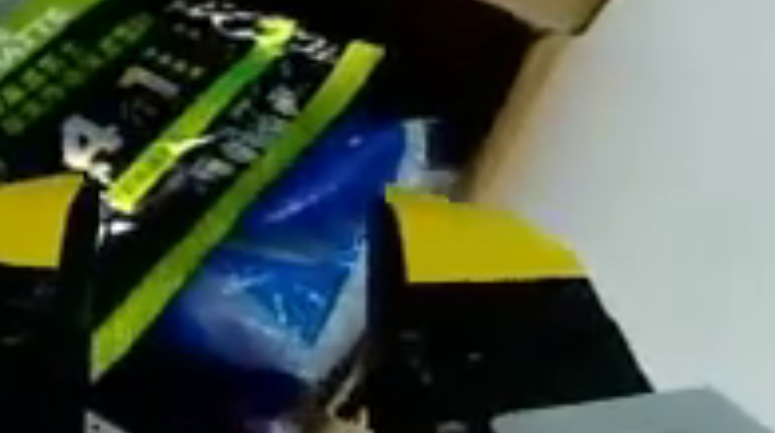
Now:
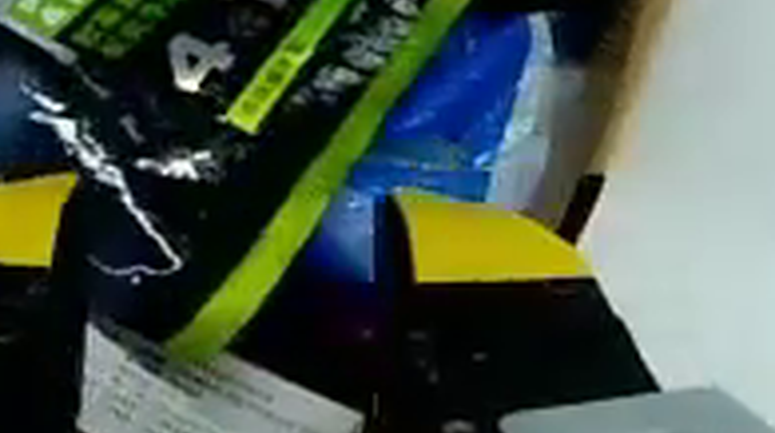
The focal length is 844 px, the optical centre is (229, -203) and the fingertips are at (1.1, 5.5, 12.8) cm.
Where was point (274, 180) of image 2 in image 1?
[139, 257]
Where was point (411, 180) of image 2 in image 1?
[274, 265]
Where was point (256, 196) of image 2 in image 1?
[122, 270]
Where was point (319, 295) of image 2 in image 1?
[168, 365]
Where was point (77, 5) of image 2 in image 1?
out of view
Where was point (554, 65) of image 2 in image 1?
[426, 169]
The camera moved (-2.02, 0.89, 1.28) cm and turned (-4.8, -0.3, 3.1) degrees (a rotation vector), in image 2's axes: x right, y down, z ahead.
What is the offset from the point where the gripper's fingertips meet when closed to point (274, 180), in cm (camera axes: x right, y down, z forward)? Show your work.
Same point in image 1: (139, 257)
Lens distortion: too large to triangulate
Estimated depth ≈ 14.4 cm
Right of the camera ≈ 0.8 cm
Down from the camera ≈ 7.0 cm
Offset = (right, down, depth) − fingertips = (0.8, 7.0, 14.4) − (1.1, 5.5, 12.8) = (-0.3, 1.5, 1.6) cm
Between the fingers? no
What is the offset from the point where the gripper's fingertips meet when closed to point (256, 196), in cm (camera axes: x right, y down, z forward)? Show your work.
Same point in image 1: (122, 270)
Lens distortion: too large to triangulate
Estimated depth ≈ 14.1 cm
Right of the camera ≈ 0.5 cm
Down from the camera ≈ 7.2 cm
Offset = (right, down, depth) − fingertips = (0.5, 7.2, 14.1) − (1.1, 5.5, 12.8) = (-0.6, 1.7, 1.3) cm
Between the fingers? maybe
